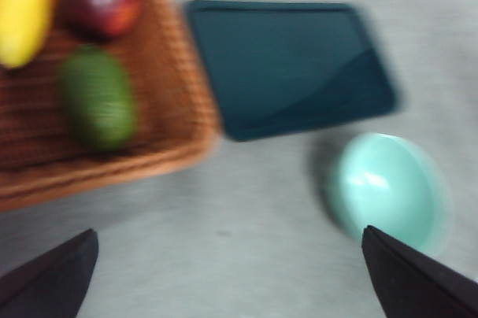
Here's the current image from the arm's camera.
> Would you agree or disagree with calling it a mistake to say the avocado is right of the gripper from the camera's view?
agree
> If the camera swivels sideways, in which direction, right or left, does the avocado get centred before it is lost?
left
